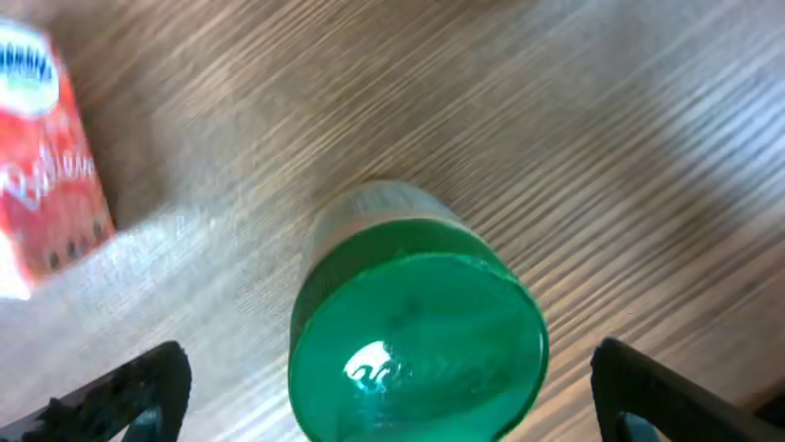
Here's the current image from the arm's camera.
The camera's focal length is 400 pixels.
Query: Relative to my gripper, is the red packet located at x=43, y=160 on the left or the right?
Result: left
Query: Quick one: fingertip distance to the jar located at x=417, y=344? In centimeters, please.
Result: 0.9
Query: What is the remaining forward travel for the fingers to reach the red packet located at x=43, y=160? In centimeters, please.
Result: 4.2
